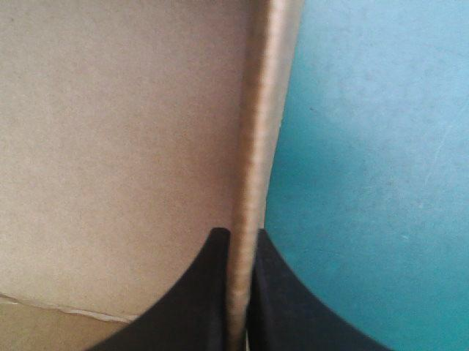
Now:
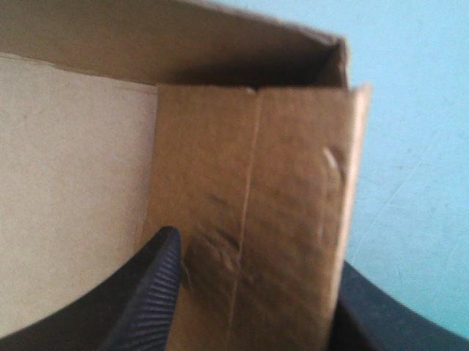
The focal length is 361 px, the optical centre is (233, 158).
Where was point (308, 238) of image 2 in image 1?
moved
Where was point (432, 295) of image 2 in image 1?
out of view
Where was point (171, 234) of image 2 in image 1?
on the gripper
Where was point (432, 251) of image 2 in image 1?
out of view
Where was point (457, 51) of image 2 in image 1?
out of view
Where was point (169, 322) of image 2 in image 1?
on the gripper
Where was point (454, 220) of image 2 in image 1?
out of view
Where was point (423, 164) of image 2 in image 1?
out of view
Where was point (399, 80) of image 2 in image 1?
out of view
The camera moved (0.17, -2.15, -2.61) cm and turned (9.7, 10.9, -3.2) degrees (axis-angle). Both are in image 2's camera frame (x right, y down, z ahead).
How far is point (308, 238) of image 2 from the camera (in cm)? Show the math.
Same point in image 1: it moved, so can't triangulate
Estimated depth ≈ 7.9 cm
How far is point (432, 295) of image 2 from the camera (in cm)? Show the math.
Same point in image 1: out of view, so can't triangulate
Estimated depth ≈ 19.7 cm
